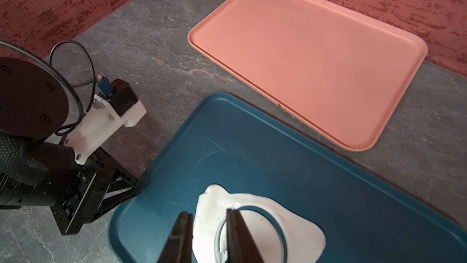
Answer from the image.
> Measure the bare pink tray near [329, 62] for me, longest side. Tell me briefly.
close to 38.3 cm
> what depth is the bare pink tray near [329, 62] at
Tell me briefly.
Roughly 39.2 cm.
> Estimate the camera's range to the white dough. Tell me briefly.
I'd say 25.9 cm.
